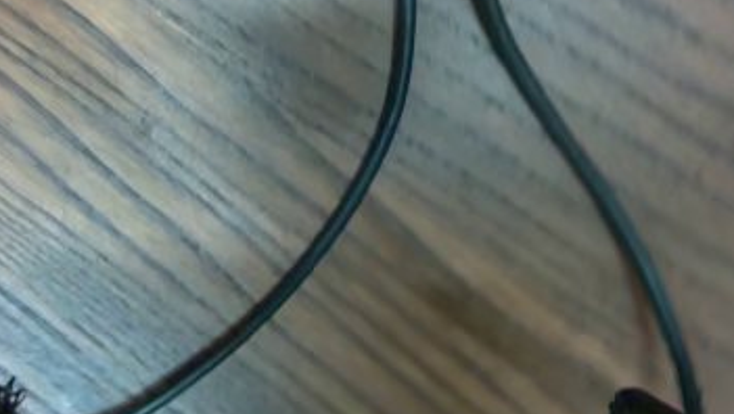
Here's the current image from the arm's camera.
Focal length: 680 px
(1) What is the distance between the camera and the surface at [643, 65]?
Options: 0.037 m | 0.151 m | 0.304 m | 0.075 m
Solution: 0.151 m
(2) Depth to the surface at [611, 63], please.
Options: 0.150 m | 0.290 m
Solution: 0.150 m
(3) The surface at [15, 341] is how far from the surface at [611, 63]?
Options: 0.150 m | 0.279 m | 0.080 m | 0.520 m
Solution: 0.150 m
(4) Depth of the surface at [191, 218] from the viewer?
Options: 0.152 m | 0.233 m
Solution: 0.152 m
